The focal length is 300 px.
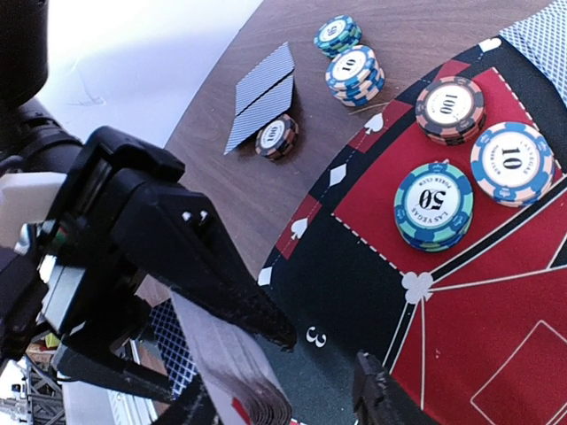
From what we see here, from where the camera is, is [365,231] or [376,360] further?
[365,231]

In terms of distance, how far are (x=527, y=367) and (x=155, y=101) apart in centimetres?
56.2

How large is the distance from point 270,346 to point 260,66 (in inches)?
11.69

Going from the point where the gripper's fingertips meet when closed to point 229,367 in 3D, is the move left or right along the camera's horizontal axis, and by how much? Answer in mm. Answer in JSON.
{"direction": "left", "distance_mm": 19}

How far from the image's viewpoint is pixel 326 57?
9.69 inches

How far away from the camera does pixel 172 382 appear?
0.332ft

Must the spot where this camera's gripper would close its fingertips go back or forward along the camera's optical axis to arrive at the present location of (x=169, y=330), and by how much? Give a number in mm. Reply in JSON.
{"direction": "forward", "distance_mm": 28}

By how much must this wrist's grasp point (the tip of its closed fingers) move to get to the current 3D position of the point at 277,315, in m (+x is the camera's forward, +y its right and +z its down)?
(0.022, -0.006, -0.013)

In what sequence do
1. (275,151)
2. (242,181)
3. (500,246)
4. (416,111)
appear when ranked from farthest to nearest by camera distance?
(242,181) > (275,151) > (416,111) > (500,246)

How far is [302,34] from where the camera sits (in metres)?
0.293

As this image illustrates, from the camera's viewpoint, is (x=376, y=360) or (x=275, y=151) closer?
(x=376, y=360)

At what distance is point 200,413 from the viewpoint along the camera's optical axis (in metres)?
0.059

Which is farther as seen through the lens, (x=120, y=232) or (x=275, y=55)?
(x=275, y=55)

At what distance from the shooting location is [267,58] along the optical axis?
0.323m

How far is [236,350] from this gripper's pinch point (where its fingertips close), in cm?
2.1

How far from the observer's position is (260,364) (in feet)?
0.289

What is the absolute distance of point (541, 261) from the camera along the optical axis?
94mm

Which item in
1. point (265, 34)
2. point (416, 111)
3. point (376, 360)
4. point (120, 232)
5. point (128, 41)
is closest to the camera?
point (120, 232)

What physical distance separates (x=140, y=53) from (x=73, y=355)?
1.596ft

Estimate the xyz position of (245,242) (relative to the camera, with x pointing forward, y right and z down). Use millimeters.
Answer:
(233, -33, 25)

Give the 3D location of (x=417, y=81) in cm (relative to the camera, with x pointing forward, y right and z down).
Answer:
(16.9, 8.3, -8.3)

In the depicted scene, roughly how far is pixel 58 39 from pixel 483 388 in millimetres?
630

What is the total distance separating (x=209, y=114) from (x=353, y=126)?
24.1cm

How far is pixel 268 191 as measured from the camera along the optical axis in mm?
234

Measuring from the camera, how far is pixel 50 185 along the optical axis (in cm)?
7.8

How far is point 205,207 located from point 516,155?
14.1cm

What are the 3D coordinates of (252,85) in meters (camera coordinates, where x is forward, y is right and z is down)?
(0.320, -0.040, -0.141)
